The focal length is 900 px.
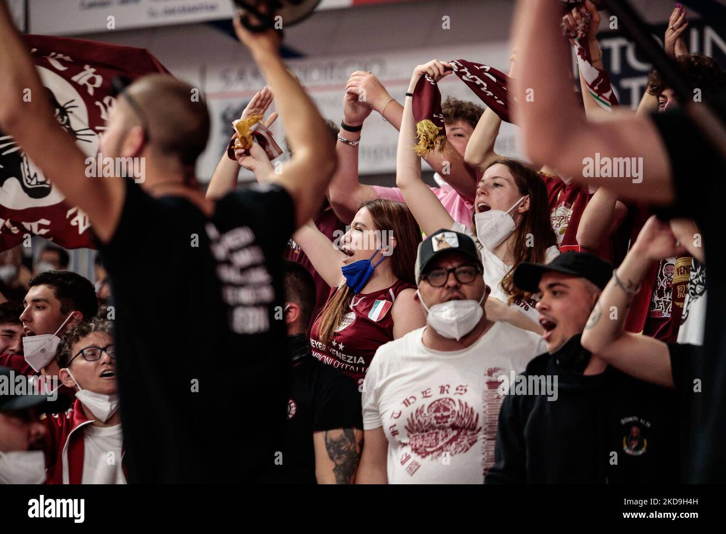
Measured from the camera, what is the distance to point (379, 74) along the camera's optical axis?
838cm

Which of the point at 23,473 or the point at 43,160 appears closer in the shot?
the point at 43,160

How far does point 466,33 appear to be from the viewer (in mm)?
8141

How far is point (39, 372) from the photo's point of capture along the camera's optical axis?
4.44 metres

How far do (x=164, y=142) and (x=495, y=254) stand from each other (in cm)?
216

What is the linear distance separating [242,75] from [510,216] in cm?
595

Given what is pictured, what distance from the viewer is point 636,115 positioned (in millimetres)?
1621

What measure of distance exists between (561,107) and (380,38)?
732 centimetres

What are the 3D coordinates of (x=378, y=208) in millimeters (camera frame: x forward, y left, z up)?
(4035, -72, 263)

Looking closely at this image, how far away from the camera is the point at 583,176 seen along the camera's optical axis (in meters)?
1.57

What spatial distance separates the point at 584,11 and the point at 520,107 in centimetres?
244

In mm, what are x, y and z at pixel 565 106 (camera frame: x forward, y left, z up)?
(1550, -350, 277)

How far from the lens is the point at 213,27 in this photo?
935 centimetres

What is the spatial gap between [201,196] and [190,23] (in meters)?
7.94

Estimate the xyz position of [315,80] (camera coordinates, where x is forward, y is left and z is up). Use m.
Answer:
(8.65, 0.46, 1.80)

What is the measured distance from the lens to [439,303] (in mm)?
3293

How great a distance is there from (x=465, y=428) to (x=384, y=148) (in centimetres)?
531

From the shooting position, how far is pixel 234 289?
1.85 m

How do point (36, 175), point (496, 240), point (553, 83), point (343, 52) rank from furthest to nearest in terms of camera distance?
point (343, 52), point (36, 175), point (496, 240), point (553, 83)

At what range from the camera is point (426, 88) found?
159 inches

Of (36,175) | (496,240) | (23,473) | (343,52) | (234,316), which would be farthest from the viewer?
(343,52)

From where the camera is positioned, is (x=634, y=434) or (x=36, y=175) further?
(x=36, y=175)

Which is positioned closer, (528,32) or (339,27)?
(528,32)
